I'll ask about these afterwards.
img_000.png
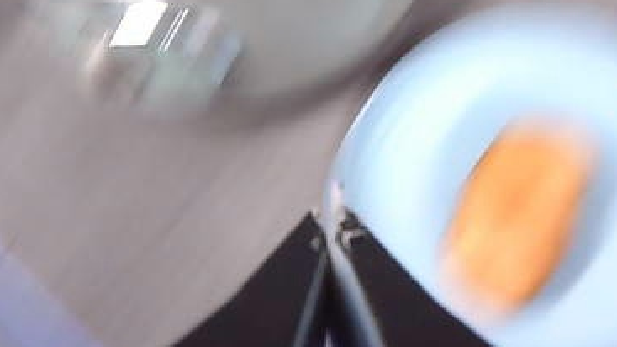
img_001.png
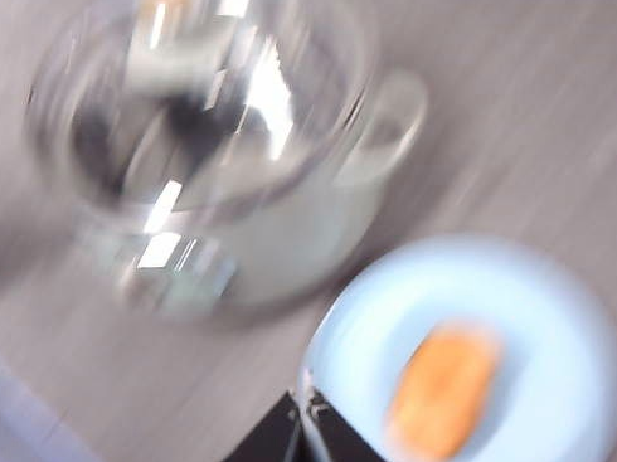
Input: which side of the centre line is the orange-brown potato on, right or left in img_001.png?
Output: right
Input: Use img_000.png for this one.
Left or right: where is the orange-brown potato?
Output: right
